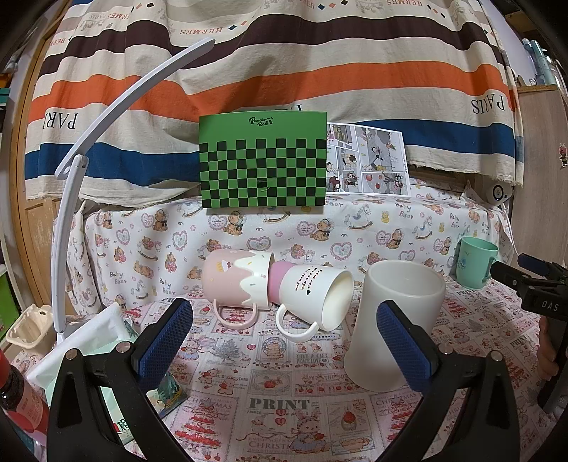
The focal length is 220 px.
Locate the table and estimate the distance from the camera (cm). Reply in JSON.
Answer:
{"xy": [277, 391], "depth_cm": 16.9}

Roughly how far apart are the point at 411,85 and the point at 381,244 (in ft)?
1.186

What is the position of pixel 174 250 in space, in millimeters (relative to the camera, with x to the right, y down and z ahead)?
(-177, 20, 326)

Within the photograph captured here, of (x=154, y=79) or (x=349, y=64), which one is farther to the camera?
(x=349, y=64)

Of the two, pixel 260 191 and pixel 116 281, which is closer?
pixel 260 191

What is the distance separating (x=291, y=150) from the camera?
0.271m

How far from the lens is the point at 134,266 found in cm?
34.2

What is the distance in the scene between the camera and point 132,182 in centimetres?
30.9

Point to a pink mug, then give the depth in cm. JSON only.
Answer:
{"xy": [234, 277], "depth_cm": 26.7}

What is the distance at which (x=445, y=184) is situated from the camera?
44.1 cm

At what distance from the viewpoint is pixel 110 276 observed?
32.1cm

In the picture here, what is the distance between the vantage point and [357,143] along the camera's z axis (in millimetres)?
407

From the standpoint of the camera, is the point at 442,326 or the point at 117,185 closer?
the point at 442,326

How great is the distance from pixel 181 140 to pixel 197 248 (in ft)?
0.630

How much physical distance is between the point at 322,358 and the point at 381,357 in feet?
0.265

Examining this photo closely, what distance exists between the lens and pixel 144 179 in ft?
1.052

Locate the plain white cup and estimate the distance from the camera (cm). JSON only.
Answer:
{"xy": [368, 343], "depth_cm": 15.8}

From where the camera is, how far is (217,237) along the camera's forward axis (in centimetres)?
32.3

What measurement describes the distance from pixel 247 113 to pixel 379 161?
0.298 meters

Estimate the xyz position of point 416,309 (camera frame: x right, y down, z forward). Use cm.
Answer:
(9.8, 5.2, 13.1)
